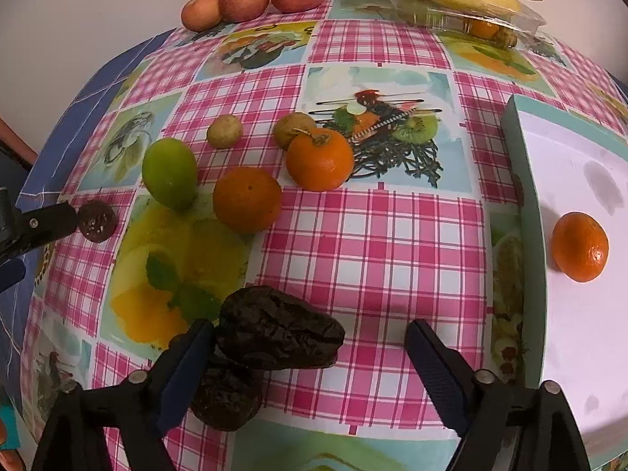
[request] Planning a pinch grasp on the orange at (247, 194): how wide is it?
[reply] 3.6 cm
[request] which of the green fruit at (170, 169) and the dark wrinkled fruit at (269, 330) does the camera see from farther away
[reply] the green fruit
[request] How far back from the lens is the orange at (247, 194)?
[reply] 12.5 cm
